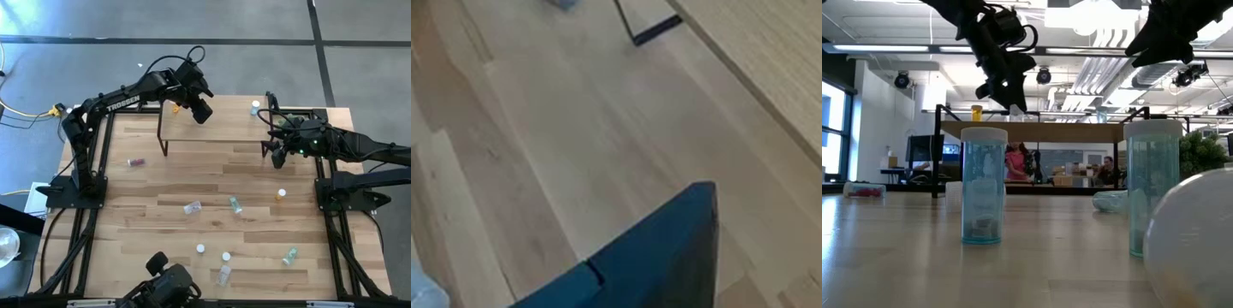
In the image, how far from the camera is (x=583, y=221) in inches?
17.13

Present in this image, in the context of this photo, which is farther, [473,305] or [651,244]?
[473,305]

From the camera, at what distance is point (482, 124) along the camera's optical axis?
1.706 ft

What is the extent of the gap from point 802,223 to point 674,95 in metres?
0.149

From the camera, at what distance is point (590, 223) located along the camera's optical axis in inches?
17.00

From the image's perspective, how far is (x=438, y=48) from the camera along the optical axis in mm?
595

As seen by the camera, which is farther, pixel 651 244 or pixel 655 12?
pixel 655 12

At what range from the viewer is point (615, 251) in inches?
3.19

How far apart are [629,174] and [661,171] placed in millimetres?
23

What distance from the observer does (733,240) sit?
388 mm

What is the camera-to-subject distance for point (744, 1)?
29.8 centimetres

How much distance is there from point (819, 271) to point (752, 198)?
67 millimetres

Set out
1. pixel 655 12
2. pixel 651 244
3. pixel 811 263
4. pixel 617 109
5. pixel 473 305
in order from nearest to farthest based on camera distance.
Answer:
pixel 651 244
pixel 811 263
pixel 473 305
pixel 617 109
pixel 655 12

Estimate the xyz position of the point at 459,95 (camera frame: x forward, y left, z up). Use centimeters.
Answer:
(54.8, 12.2, 4.9)

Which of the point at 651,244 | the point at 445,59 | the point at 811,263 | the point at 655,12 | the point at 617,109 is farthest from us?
the point at 445,59

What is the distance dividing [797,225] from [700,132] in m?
0.106

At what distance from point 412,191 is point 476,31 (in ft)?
0.547

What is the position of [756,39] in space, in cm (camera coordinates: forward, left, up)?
(27.9, -6.4, 5.3)

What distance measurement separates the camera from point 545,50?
551 mm

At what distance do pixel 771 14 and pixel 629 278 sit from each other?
240mm

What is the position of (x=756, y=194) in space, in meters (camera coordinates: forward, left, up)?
(0.401, -0.091, -0.028)

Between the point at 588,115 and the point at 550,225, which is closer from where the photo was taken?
the point at 550,225

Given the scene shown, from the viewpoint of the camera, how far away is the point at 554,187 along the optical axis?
461mm
